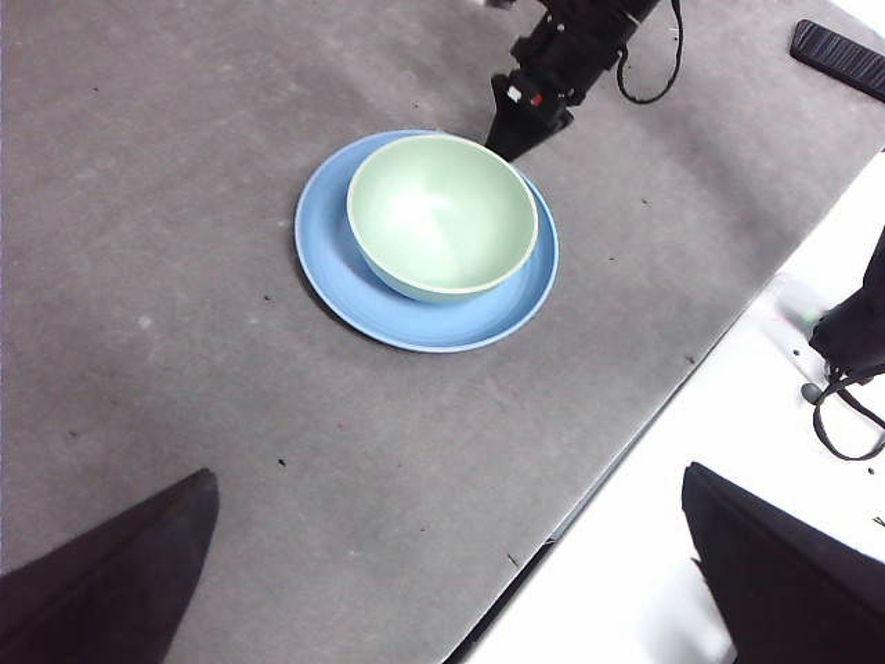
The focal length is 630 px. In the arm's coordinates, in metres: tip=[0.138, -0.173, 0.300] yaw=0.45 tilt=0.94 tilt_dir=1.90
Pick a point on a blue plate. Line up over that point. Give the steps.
Blue plate: pixel (407, 324)
Going straight down, the gripper lands at: (374, 653)
Error right in the image ≈ 0.008 m
Error up in the image ≈ 0.208 m
Image right, in the arm's axes = (cos(yaw), sin(yaw)) = (cos(0.45), sin(0.45)) = (0.900, 0.435)
Image up, in the arm's axes = (-sin(yaw), cos(yaw)) = (-0.435, 0.900)
Move = error right × image right + error up × image up = 0.008 × (0.900, 0.435) + 0.208 × (-0.435, 0.900) = (-0.083, 0.191) m
Target = tip + move = (0.138, -0.173) + (-0.083, 0.191) = (0.055, 0.018) m
Length of the move = √((-0.083)² + 0.191²) = 0.208 m
Lined up before the move (within 0.02 m)? 0.208 ≥ 0.02, so no
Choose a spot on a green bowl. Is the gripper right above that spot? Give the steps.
Green bowl: pixel (440, 210)
Going straight down, the gripper lands at: (374, 653)
Error right in the image ≈ 0.030 m
Error up in the image ≈ 0.315 m
Image right, in the arm's axes = (cos(yaw), sin(yaw)) = (cos(0.45), sin(0.45)) = (0.900, 0.435)
Image up, in the arm's axes = (-sin(yaw), cos(yaw)) = (-0.435, 0.900)
Move = error right × image right + error up × image up = 0.030 × (0.900, 0.435) + 0.315 × (-0.435, 0.900) = (-0.110, 0.297) m
Target = tip + move = (0.138, -0.173) + (-0.110, 0.297) = (0.028, 0.124) m
Length of the move = √((-0.110)² + 0.297²) = 0.317 m
Lined up (within 0.02 m)? 0.317 ≥ 0.02, so no
